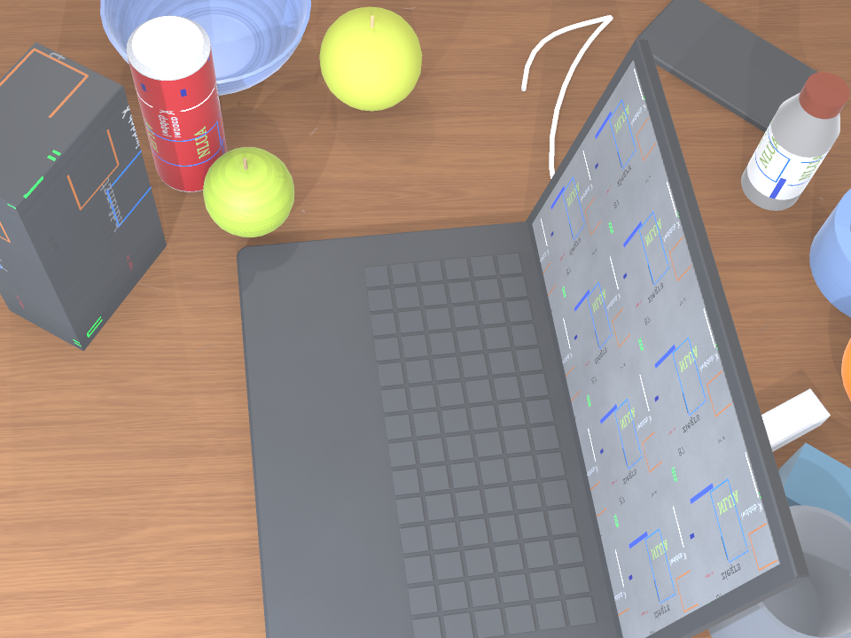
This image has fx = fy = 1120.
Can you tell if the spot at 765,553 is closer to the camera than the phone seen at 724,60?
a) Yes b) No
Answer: a)
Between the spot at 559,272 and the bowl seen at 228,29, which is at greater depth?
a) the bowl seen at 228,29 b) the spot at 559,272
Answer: a)
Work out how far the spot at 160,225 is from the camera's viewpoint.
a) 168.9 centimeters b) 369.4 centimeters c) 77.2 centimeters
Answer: c)
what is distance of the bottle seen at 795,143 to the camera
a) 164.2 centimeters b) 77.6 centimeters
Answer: b)
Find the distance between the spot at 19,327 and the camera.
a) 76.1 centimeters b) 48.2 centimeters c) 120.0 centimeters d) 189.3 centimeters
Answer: a)
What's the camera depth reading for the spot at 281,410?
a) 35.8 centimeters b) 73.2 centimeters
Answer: b)
